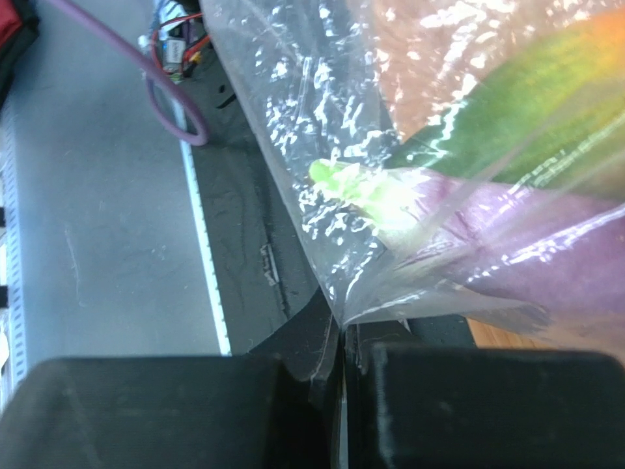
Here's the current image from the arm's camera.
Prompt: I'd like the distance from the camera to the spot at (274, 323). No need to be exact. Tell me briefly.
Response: It's roughly 10 inches from the lens.

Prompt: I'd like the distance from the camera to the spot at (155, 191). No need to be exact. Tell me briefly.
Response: It's roughly 14 inches from the lens.

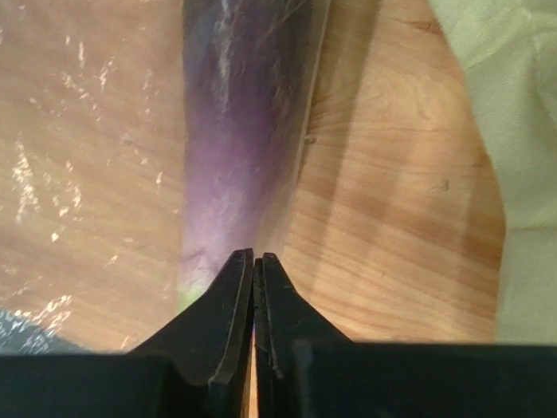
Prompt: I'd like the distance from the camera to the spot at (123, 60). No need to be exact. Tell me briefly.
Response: It's roughly 9 inches from the lens.

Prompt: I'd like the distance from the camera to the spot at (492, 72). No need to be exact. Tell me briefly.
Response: It's roughly 6 inches from the lens.

